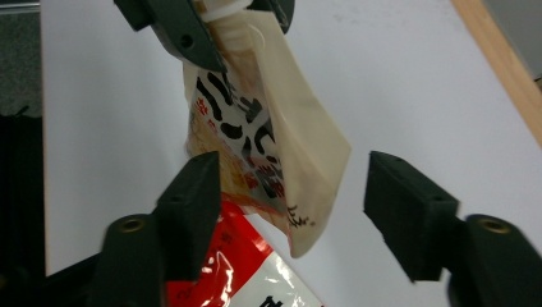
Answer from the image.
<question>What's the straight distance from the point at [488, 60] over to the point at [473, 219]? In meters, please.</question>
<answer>approximately 0.433 m</answer>
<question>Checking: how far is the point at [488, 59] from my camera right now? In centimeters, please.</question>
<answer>approximately 38.5 cm</answer>
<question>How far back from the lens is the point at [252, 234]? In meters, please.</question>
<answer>approximately 0.223 m</answer>
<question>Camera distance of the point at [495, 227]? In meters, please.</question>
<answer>approximately 0.064 m</answer>
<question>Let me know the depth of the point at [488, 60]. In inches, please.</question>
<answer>approximately 15.1 in</answer>
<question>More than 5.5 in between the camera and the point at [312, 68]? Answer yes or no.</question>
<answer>yes</answer>
